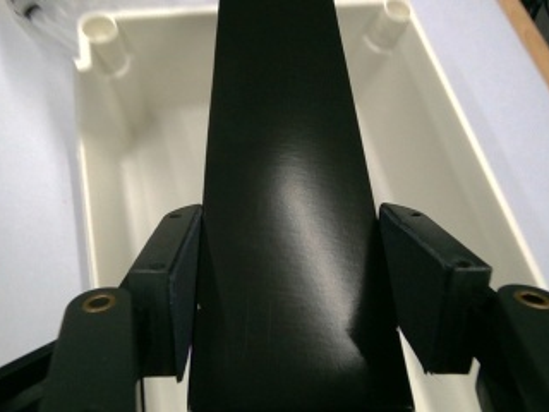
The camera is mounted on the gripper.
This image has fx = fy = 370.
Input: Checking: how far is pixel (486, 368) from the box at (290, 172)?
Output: Straight line: 63 millimeters.
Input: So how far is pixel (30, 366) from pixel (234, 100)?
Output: Just about 92 millimeters.
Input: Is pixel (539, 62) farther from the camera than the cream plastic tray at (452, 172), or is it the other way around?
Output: Pixel (539, 62) sits farther back.
